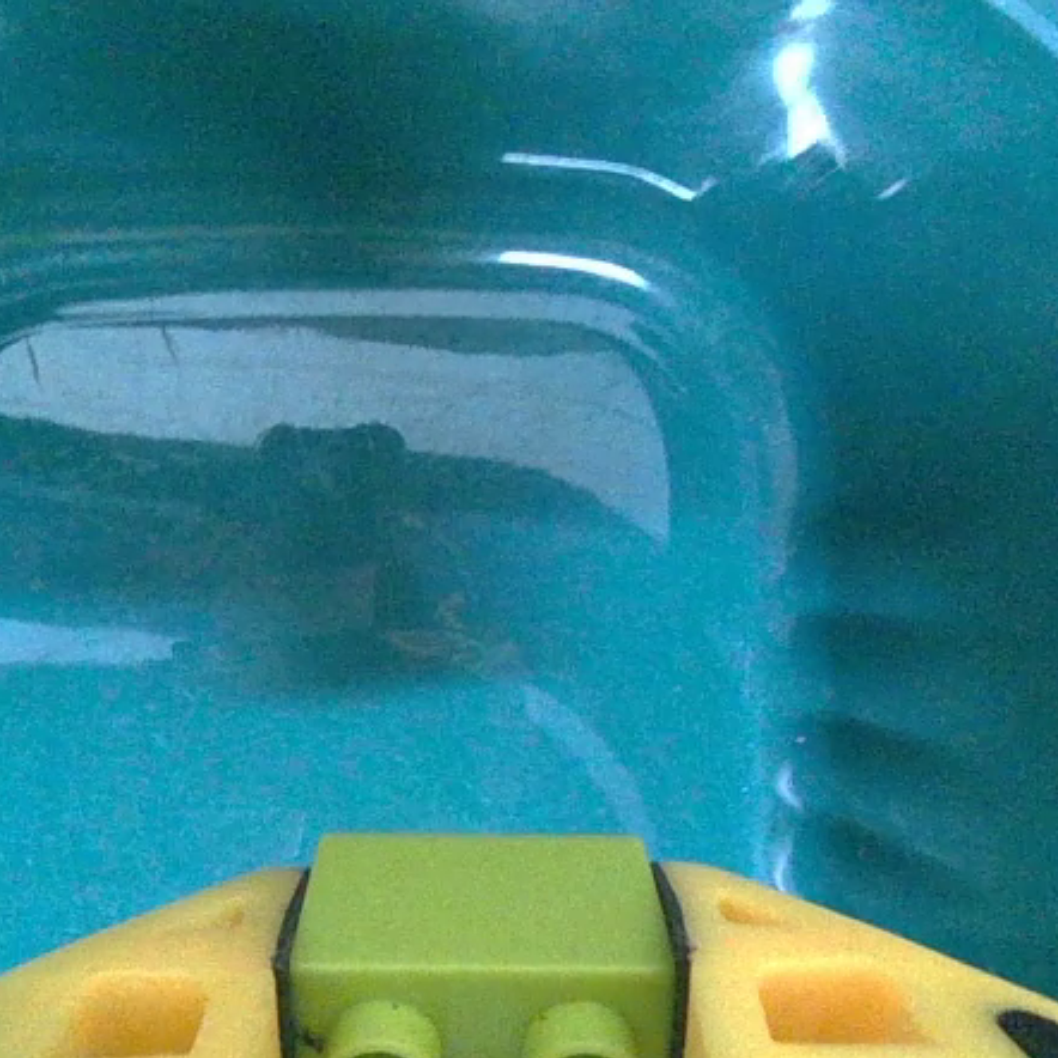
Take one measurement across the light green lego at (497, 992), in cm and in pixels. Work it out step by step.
Real size ≈ 3.0 cm
Endpoints: (290, 992), (676, 992)
Apparent size = 676 - 290 = 386 px
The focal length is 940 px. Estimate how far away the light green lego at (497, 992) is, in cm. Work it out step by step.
Distance = focal length × real size / apparent size = 940 × 3.0 / 386 = 7.3 cm
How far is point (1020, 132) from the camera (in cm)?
8.3
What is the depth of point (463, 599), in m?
0.14
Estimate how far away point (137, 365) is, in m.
0.12
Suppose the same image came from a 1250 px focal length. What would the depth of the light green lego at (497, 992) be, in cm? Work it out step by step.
Distance = focal length × real size / apparent size = 1250 × 3.0 / 386 = 9.7 cm
